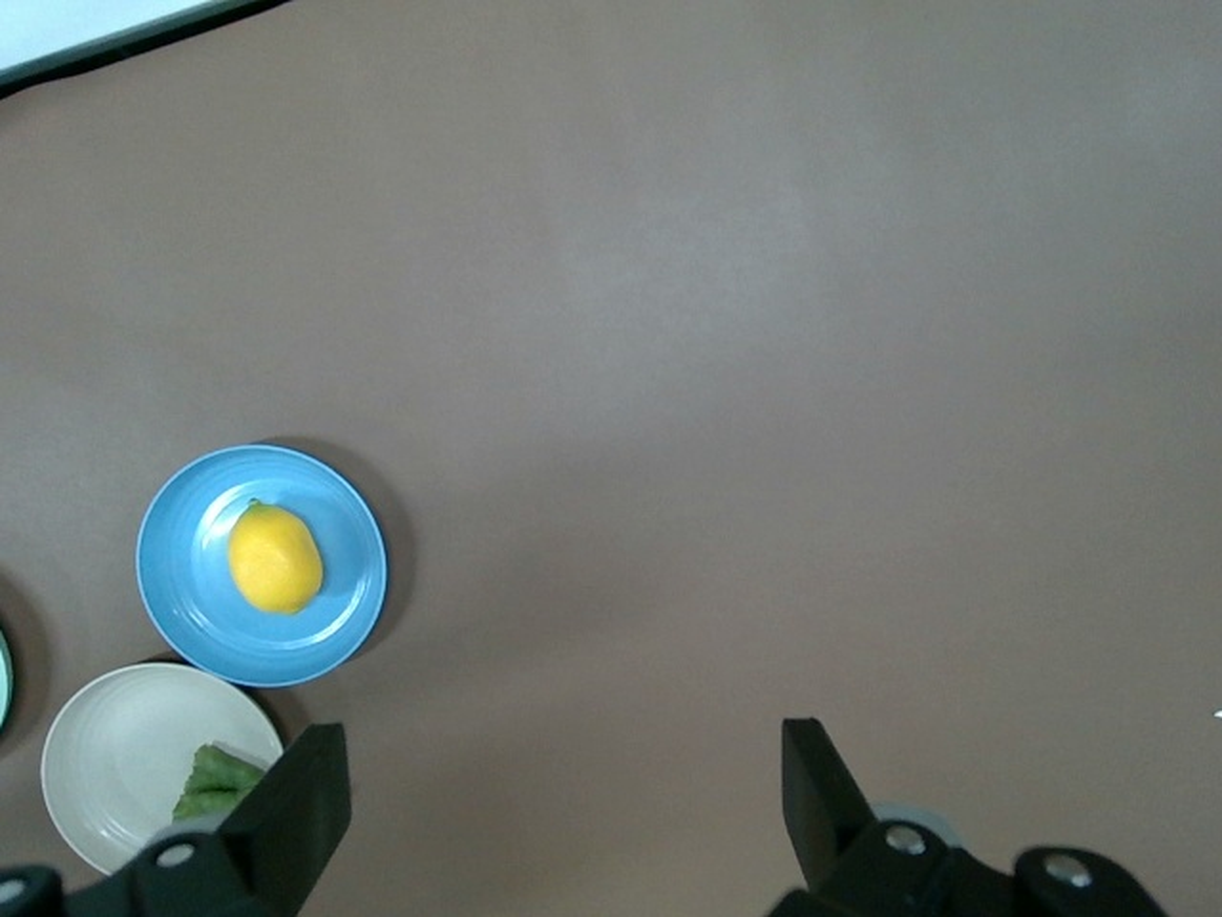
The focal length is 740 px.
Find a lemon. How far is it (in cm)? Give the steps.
Location: (273, 558)
Edges: (237, 524), (311, 598)
Size in pixels = sqrt((311 - 237)^2 + (598 - 524)^2) = 105 px
Actual size ≈ 7.8 cm
Distance from the camera = focal length * actual size / size in pixels = 740 * 7.8 / 105 = 55.0 cm
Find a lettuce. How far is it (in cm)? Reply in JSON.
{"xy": [220, 780], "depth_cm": 61.6}
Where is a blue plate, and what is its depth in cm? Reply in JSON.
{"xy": [346, 575], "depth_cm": 60.6}
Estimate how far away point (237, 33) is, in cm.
56.3
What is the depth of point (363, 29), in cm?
56.4
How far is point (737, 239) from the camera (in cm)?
58.7
